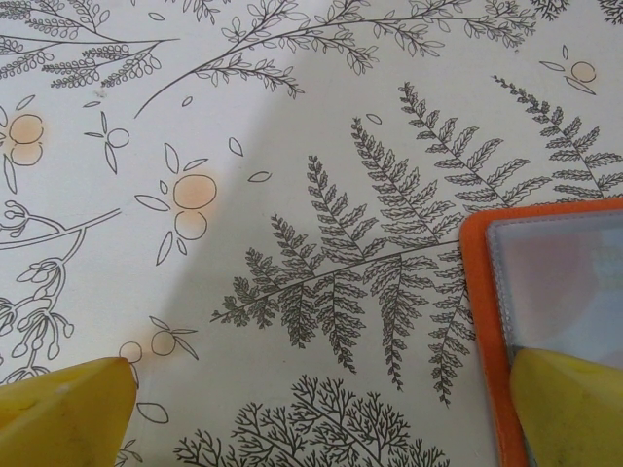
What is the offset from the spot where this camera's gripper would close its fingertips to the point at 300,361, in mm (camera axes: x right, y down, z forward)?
(-6, 0, 8)

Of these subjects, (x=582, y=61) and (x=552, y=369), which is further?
(x=582, y=61)

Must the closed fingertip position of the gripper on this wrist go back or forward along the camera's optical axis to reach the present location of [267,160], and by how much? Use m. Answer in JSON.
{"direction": "forward", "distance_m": 0.020}

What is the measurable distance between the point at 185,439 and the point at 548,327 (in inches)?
3.98

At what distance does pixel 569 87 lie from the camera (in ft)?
0.384

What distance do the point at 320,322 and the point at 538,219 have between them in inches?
2.70

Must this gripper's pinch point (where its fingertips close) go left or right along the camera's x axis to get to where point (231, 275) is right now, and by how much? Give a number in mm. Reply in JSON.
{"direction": "left", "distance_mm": 25}

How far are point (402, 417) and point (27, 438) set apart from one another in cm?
8.0

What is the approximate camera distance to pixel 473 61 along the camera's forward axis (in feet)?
0.392

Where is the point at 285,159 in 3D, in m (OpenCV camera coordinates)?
(-0.009, -0.022, 0.113)

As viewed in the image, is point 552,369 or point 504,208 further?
point 504,208

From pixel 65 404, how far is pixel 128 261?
4.5cm

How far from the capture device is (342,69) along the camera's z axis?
0.392 ft

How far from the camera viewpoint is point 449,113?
0.116 m

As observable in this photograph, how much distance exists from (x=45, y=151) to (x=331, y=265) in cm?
9.4

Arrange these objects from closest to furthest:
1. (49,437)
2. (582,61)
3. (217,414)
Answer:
(49,437), (217,414), (582,61)

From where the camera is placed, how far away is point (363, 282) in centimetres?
10.5

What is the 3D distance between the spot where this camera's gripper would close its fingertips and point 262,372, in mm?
18

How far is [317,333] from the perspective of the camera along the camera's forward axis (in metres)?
0.103

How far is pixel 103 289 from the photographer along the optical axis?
0.106 m

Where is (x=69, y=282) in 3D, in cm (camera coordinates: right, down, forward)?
(-7.0, 1.4, 10.7)

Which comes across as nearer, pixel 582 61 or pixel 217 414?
pixel 217 414

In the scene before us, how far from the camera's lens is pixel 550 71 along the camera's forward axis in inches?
4.66

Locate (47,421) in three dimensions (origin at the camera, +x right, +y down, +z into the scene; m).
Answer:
(-0.047, 0.033, 0.066)

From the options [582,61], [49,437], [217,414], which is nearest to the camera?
[49,437]

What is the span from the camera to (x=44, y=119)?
117 mm
